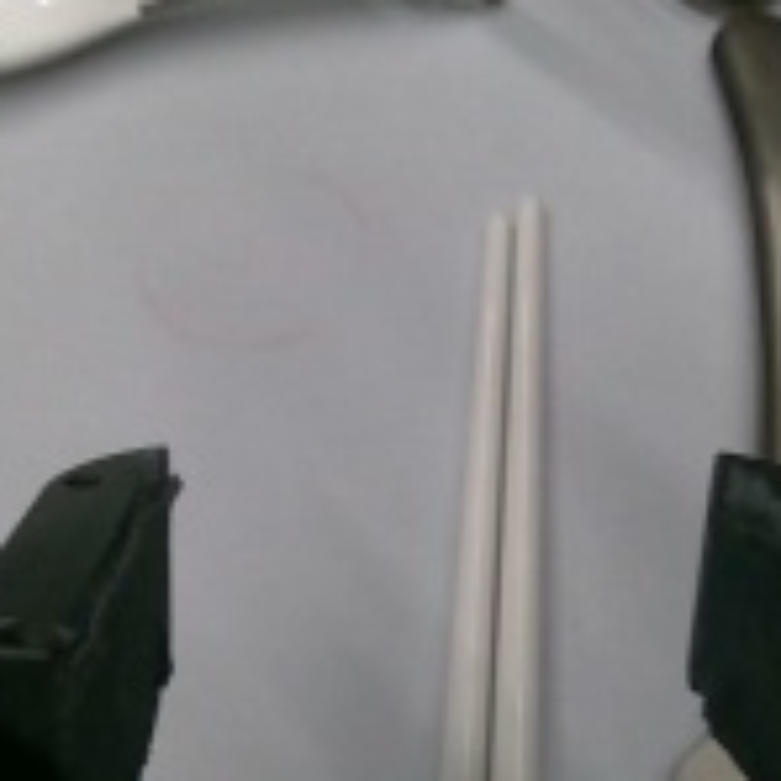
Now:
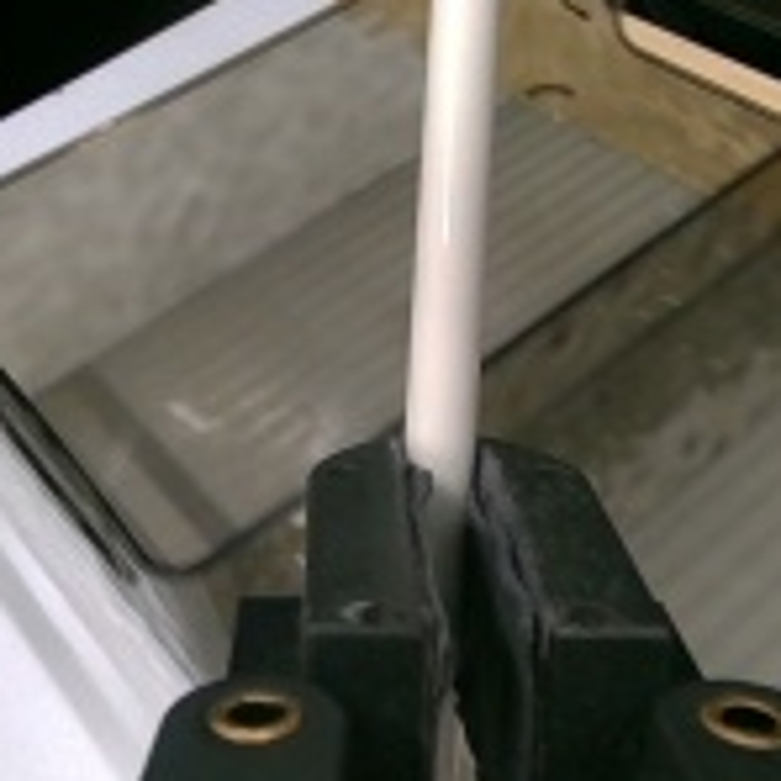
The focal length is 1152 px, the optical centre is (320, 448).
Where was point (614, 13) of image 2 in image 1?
out of view
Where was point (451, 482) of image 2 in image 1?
moved
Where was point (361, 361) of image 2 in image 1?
out of view
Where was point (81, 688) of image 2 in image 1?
out of view
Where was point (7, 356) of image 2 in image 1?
out of view
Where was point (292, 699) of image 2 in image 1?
on the gripper
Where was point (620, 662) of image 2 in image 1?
on the gripper
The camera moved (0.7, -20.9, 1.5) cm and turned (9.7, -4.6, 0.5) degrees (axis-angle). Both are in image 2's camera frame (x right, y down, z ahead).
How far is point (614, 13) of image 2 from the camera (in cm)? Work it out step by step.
Same point in image 1: out of view, so can't triangulate
Estimated depth ~ 41.1 cm
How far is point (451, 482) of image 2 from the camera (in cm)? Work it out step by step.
Same point in image 1: it moved, so can't triangulate
Estimated depth ~ 9.9 cm
